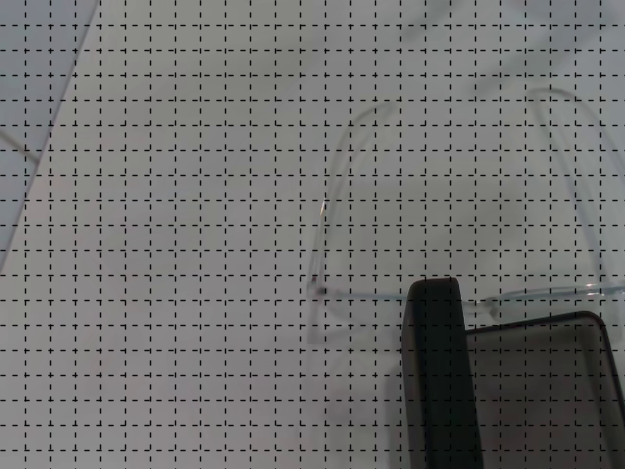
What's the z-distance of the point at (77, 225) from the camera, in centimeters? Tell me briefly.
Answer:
Depth: 40.9 centimetres.
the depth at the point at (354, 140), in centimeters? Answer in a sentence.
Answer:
The camera is 36.2 centimetres from the point at (354, 140).
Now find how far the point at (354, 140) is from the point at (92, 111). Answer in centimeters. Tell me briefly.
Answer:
Estimated: 21.8 centimetres.
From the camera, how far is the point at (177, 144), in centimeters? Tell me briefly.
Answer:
41.2 centimetres or so.
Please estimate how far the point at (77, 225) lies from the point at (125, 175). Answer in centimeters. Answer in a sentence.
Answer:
The distance is about 4.7 centimetres.
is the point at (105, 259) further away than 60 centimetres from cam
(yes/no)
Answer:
no
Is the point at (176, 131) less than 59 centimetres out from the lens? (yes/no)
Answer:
yes
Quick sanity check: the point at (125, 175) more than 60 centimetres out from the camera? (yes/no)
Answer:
no
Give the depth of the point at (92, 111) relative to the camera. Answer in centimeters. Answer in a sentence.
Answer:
Its depth is about 45.8 centimetres.
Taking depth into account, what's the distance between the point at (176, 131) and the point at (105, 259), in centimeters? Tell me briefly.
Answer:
Roughly 10.2 centimetres in a straight line.
